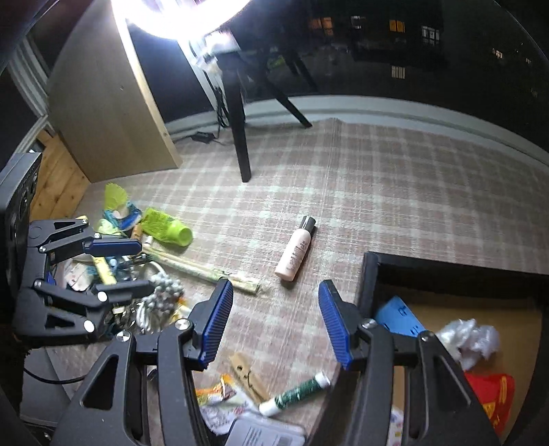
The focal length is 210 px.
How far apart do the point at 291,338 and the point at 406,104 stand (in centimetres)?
40.7

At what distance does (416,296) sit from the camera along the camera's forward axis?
0.547 feet

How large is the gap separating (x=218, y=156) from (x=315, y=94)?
0.22 meters

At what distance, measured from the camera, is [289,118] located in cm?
35.8

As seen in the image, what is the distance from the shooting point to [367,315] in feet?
0.45

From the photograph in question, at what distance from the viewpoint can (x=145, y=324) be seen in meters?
0.20

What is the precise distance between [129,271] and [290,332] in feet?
0.81

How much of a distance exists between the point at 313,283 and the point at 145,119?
390 millimetres

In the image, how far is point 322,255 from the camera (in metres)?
0.22

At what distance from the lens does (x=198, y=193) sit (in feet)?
1.06

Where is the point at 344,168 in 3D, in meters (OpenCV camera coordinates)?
(0.095, -0.081, 0.269)

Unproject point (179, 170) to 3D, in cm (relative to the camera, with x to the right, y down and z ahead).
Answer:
(-18.9, -11.3, 37.8)

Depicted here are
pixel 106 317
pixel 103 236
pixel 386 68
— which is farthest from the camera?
pixel 386 68

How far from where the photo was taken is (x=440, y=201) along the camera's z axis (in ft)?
0.68

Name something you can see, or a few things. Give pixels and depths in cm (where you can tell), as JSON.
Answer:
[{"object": "dark cap", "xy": [308, 223], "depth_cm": 22.7}, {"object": "red packet", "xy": [490, 394]}, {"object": "checked mat", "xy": [377, 191], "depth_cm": 23.9}, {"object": "green-and-white tube", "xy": [294, 392], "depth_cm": 14.7}, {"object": "grey labelled box", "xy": [264, 436]}, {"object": "black container", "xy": [369, 274], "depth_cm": 15.2}]

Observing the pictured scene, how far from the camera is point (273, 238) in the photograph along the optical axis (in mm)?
247

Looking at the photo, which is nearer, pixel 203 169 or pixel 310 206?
pixel 310 206

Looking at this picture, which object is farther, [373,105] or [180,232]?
[373,105]
